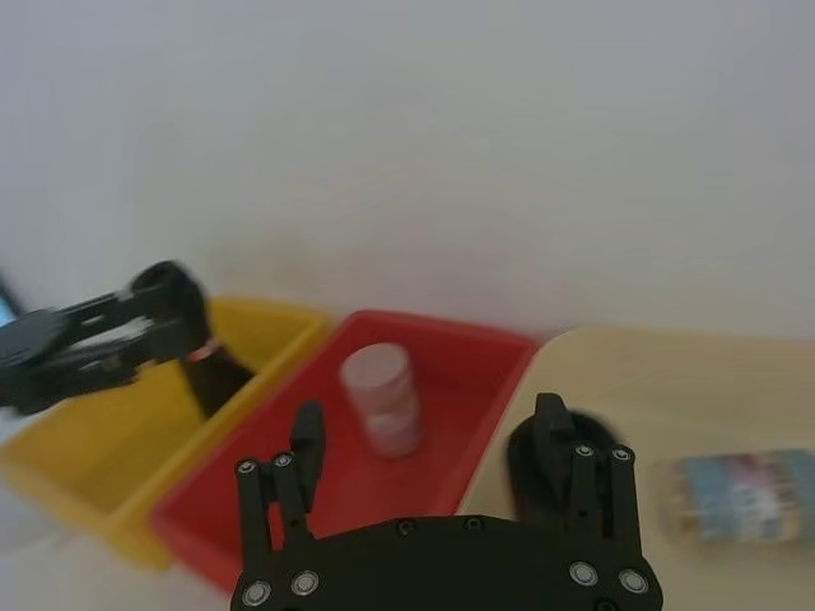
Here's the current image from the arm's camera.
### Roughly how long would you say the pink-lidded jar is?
About 8.8 centimetres.

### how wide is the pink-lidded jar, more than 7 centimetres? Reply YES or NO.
NO

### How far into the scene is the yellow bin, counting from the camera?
I'd estimate 47.3 centimetres.

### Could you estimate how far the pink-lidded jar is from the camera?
It's about 36.2 centimetres away.

